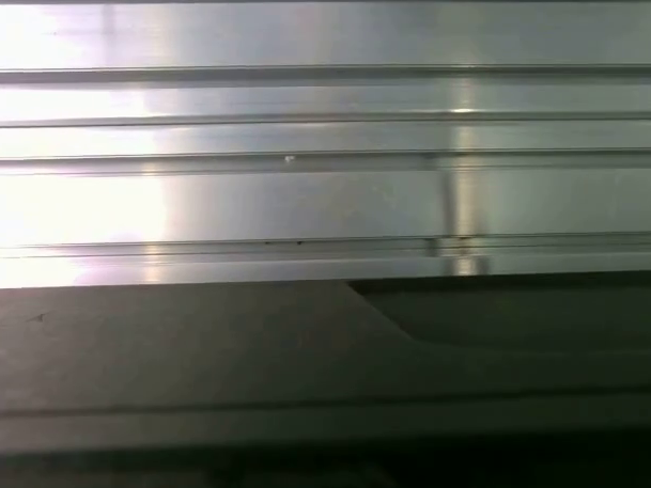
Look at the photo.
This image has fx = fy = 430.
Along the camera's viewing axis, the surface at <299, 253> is 20.8 cm out.
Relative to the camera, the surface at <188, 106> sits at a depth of 19.3 cm.
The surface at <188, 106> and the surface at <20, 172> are 8.3 cm apart.
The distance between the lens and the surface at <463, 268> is 21.1 cm.
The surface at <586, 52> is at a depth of 19.4 cm.
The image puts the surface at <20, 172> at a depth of 19.4 cm.
